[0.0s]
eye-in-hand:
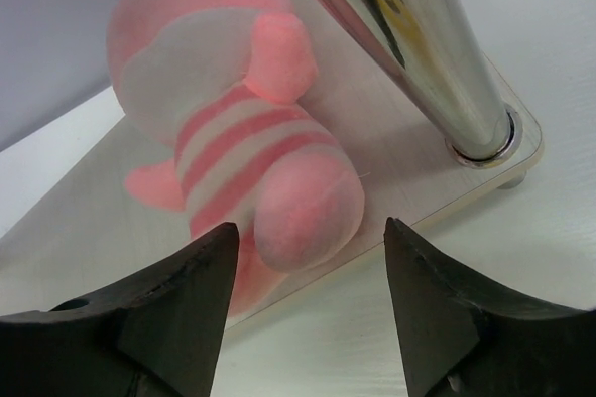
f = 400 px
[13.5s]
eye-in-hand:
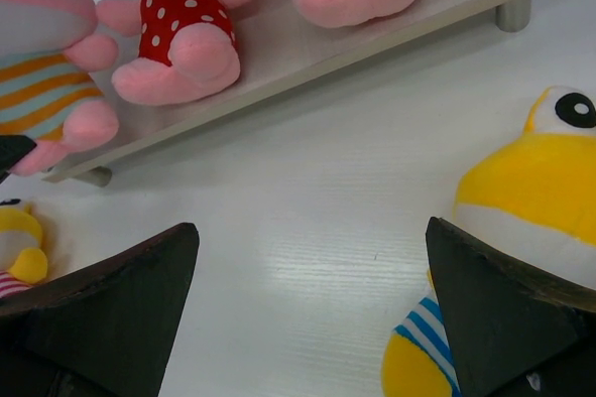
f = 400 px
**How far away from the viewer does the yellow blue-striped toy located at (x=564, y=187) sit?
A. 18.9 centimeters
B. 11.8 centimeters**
A. 18.9 centimeters

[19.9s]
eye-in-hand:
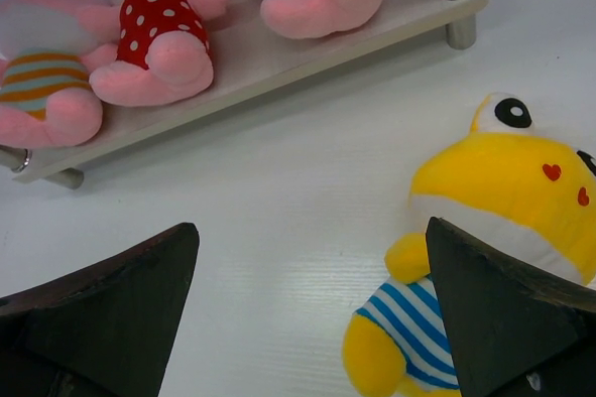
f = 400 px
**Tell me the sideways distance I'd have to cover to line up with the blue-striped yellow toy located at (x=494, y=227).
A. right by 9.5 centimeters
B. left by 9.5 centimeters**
A. right by 9.5 centimeters

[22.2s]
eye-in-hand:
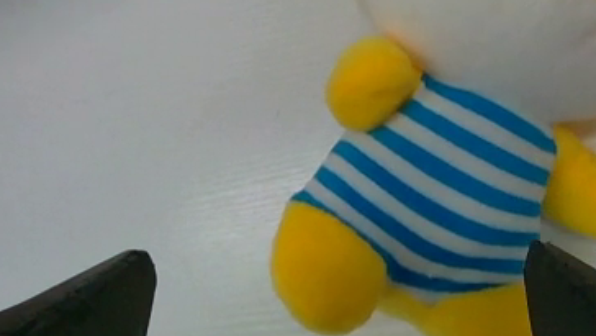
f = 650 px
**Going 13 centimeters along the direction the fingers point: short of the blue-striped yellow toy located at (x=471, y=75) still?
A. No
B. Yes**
A. No

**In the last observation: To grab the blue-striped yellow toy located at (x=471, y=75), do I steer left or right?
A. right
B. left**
A. right

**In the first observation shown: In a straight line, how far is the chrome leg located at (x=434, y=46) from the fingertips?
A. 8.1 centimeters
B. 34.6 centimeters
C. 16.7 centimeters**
A. 8.1 centimeters

